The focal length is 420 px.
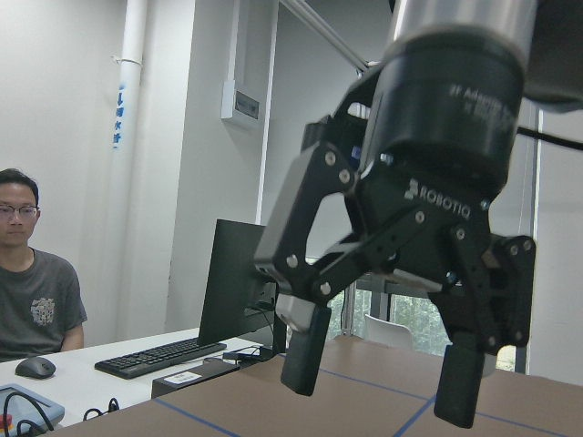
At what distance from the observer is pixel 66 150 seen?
7.858 ft

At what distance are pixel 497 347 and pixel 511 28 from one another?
6.25 inches

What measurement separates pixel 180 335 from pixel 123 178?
4.016 ft

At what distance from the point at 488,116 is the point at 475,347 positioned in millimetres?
117

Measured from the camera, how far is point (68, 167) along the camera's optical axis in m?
2.413

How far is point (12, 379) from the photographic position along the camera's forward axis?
1.063m

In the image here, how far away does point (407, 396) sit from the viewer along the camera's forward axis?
35.15 inches

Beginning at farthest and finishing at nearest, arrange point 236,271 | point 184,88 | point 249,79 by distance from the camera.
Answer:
point 249,79, point 184,88, point 236,271

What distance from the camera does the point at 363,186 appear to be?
194 mm

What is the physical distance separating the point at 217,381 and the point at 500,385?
67.9 centimetres

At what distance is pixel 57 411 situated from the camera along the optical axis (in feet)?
2.755

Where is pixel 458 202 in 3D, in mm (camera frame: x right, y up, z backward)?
(85, 9, -214)

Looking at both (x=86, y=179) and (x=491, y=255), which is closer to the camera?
(x=491, y=255)

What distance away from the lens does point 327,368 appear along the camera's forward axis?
1.049 metres

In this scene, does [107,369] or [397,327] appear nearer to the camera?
[107,369]

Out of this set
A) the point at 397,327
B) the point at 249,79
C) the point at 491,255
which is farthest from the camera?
the point at 249,79

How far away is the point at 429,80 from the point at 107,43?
2.843m

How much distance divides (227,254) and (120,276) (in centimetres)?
169.0

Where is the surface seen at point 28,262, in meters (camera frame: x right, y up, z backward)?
(-0.942, -0.152, -1.512)

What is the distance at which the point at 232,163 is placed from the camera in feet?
9.108

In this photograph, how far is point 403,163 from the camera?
0.201 meters

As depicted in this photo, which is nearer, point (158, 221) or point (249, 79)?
point (158, 221)

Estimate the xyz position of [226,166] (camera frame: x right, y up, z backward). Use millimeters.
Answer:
(-420, 350, -2727)
